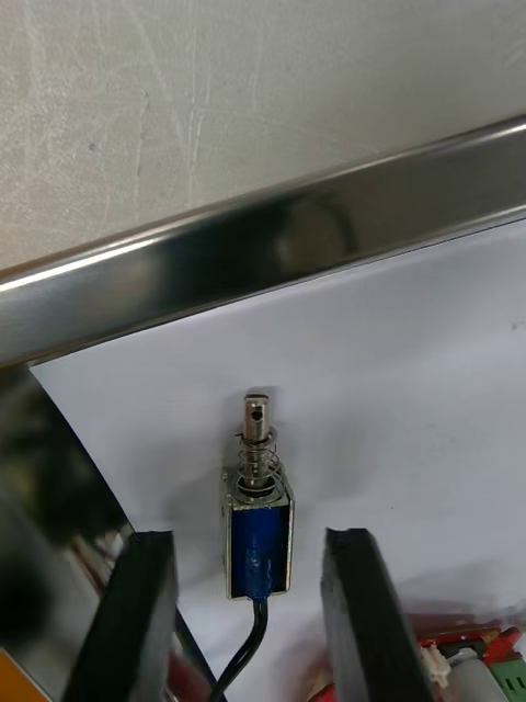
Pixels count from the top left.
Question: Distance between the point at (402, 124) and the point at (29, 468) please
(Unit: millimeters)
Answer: About 100 millimeters, straight-line.

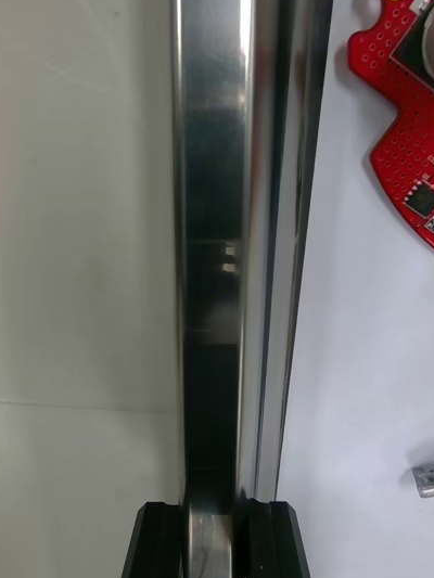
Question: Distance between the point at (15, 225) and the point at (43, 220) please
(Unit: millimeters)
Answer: About 6 millimeters, straight-line.

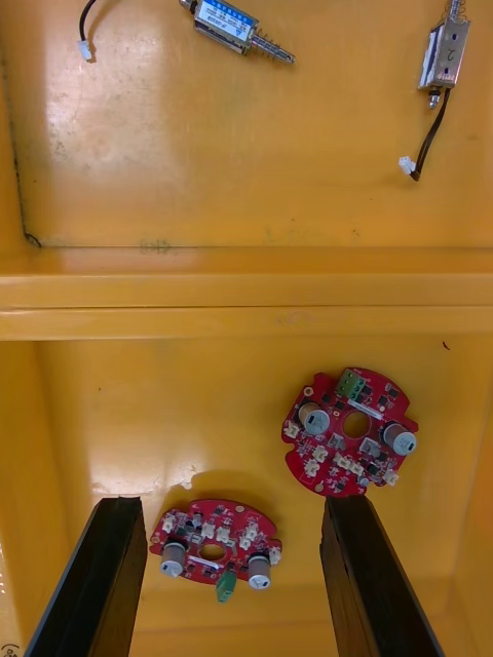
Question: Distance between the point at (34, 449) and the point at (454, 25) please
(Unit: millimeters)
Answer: About 329 millimeters, straight-line.

